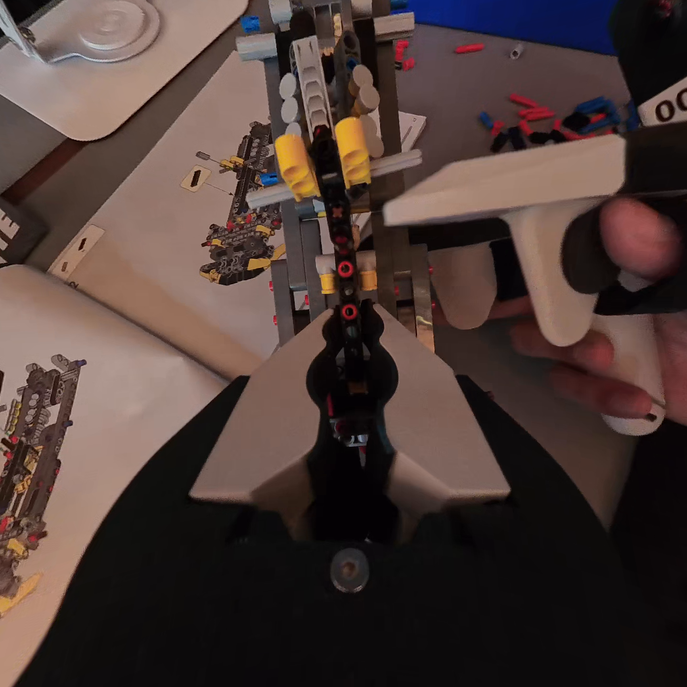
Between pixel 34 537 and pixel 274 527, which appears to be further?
pixel 34 537

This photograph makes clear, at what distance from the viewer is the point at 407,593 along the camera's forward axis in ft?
0.152

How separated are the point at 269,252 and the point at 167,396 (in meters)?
0.120

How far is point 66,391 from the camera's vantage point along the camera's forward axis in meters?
0.208

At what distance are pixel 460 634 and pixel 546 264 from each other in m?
0.094

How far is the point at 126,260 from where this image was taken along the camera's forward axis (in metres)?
0.244

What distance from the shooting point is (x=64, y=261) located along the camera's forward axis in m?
0.247

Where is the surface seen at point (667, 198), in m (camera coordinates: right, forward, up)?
(0.102, 0.097, 0.046)

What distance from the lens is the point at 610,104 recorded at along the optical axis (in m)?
0.254

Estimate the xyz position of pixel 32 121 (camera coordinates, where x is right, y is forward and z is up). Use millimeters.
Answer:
(-275, 296, 197)

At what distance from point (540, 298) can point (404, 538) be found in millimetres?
136

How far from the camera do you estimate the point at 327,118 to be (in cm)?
10.7

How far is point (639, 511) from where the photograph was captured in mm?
166

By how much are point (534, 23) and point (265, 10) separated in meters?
0.250

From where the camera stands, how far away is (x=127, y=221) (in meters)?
0.255

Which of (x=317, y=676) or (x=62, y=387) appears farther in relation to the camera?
(x=62, y=387)

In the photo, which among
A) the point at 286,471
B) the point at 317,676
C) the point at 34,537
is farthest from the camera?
the point at 34,537

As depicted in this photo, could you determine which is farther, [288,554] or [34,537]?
[34,537]

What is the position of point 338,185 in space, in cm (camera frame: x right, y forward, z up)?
(-0.1, 10.7, 5.3)

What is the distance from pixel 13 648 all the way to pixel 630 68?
431 mm

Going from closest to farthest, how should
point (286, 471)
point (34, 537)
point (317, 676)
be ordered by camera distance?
1. point (317, 676)
2. point (286, 471)
3. point (34, 537)

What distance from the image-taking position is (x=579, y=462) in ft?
0.611

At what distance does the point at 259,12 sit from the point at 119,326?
13.18 inches
